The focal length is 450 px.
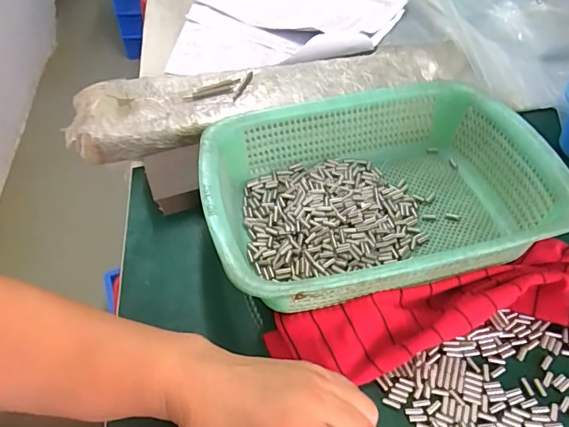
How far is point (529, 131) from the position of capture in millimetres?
410

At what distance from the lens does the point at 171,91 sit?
0.54m

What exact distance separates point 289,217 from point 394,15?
0.48 metres

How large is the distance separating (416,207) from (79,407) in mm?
342

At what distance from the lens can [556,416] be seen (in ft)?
1.06

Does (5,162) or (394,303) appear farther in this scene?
(5,162)

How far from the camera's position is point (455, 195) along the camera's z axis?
0.46 m

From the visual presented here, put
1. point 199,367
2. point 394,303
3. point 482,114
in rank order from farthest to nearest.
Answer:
point 482,114 → point 394,303 → point 199,367

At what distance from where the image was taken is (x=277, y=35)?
695mm

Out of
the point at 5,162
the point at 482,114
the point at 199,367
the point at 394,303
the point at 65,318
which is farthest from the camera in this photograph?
the point at 5,162

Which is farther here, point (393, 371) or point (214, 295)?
point (214, 295)

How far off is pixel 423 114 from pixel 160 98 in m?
0.30

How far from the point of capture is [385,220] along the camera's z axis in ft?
1.44

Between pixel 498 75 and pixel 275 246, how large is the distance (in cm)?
43.0

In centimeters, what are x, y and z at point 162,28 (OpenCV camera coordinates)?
(-19.6, -29.5, 72.8)

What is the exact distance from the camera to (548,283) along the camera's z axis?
36.4cm

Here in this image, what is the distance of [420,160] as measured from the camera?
0.49 metres

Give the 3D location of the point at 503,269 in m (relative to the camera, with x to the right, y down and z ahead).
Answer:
(0.184, 0.047, 0.375)

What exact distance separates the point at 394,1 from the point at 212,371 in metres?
0.70

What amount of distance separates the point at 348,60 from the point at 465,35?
0.24m

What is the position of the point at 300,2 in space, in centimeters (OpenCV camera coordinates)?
(2.7, -36.0, 77.7)

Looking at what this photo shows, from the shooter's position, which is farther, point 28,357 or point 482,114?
point 482,114

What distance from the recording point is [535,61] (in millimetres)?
642
